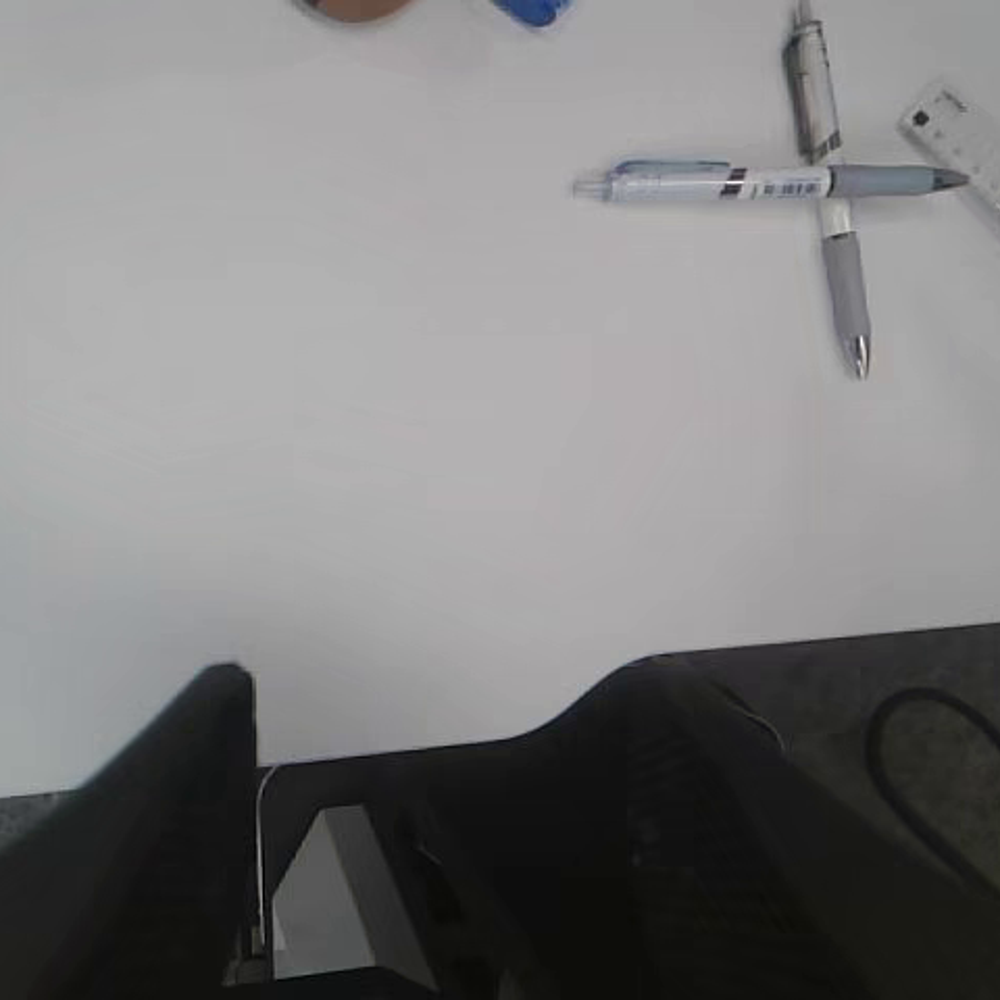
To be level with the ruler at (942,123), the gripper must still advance 337 millimeters.
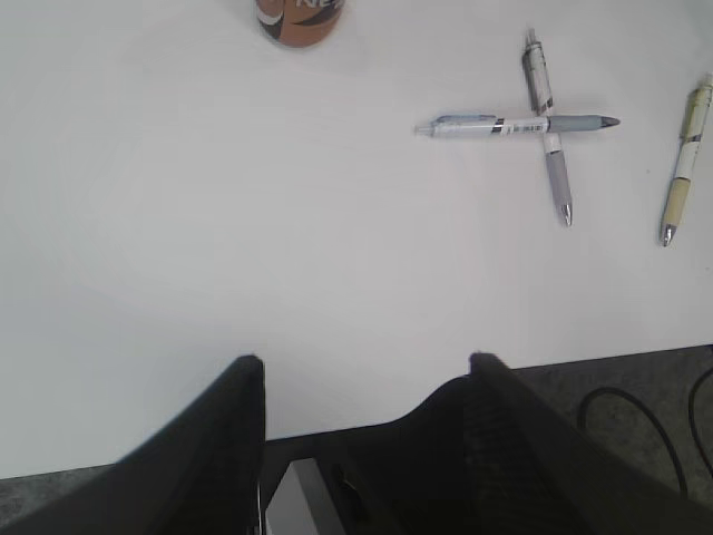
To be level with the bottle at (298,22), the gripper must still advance 261 millimeters.
